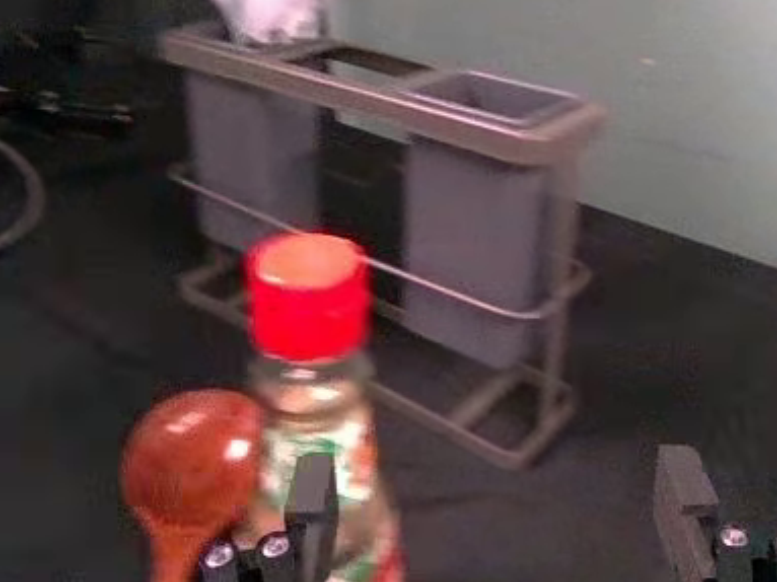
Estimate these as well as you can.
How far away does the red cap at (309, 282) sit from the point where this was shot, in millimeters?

206 millimeters.

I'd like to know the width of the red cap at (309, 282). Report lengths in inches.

1.2 inches.

